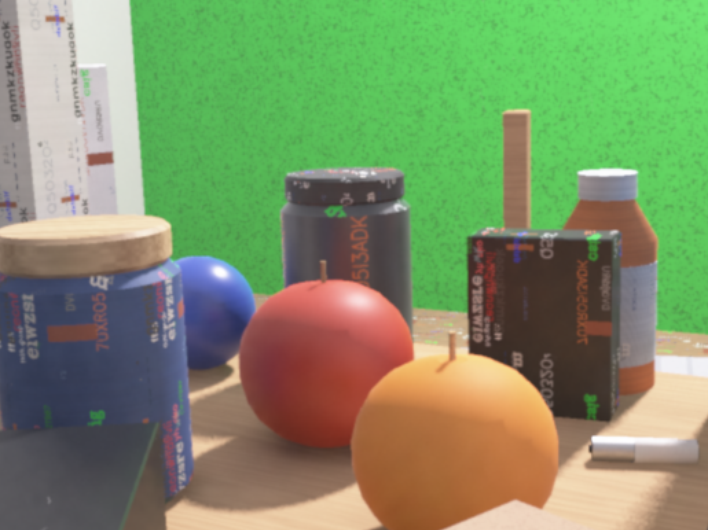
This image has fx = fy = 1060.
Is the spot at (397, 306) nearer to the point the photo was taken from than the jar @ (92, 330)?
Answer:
No.
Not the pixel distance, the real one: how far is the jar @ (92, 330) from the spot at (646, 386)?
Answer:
30.1 centimetres.
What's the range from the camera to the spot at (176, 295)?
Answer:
41.9 centimetres.
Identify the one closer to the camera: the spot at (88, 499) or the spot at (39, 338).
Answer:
The spot at (88, 499).
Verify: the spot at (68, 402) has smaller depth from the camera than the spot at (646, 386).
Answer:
Yes.
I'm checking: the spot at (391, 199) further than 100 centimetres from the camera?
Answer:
No.
